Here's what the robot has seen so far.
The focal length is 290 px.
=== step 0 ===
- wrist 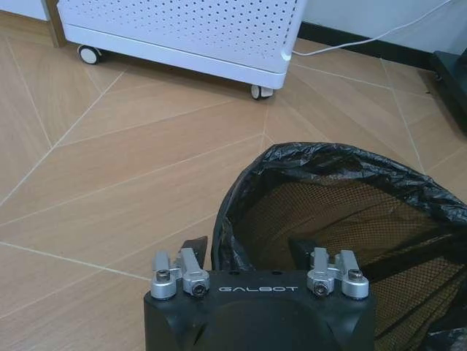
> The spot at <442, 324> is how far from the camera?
10.4 in
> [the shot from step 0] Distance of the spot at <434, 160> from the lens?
29.0 in
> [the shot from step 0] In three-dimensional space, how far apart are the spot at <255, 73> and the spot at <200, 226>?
16.2 in
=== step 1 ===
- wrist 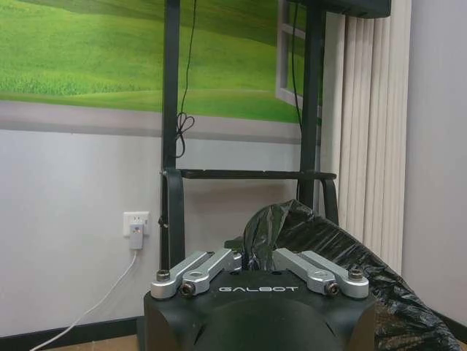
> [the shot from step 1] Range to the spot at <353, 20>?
42.4 in
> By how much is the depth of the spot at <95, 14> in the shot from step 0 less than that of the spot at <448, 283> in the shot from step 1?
16.7 in
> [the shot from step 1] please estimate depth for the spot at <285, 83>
45.5 in
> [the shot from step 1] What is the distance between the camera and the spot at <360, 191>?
44.9 in
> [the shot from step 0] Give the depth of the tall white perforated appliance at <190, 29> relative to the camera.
25.7 in
